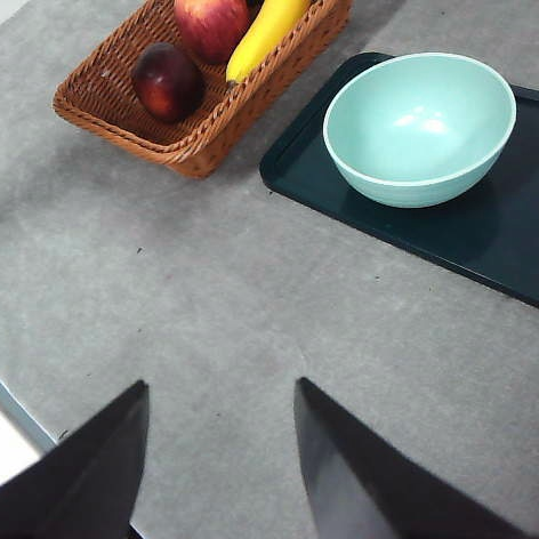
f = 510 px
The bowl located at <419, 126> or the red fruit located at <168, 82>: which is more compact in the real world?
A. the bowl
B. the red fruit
B

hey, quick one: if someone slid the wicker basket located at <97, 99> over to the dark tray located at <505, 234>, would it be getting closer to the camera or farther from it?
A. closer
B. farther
A

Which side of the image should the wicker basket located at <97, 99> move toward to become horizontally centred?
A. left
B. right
B

